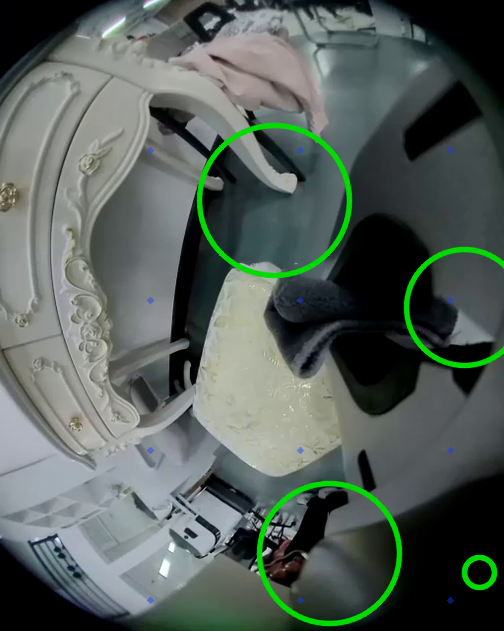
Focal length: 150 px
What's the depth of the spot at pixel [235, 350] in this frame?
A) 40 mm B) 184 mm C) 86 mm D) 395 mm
B
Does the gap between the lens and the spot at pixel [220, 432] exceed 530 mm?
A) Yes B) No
B
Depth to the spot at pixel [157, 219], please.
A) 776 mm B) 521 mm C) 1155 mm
B
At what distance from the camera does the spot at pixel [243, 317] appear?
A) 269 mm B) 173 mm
B
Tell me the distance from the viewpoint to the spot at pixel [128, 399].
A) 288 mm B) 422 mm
A
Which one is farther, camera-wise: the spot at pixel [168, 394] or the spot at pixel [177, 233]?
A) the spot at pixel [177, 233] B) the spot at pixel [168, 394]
B
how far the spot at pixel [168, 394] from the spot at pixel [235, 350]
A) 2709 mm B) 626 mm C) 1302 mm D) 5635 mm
C
